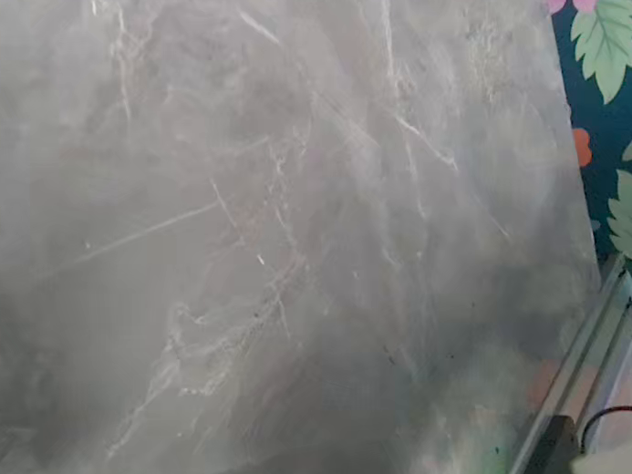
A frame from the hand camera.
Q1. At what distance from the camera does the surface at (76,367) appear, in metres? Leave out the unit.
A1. 0.149

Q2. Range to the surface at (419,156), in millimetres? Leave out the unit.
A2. 305

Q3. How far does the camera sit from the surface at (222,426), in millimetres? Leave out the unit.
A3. 186

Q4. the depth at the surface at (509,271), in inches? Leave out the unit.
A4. 14.9

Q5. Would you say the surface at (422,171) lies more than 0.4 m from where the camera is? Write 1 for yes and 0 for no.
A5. 0

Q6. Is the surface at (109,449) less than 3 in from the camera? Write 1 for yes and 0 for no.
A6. 0

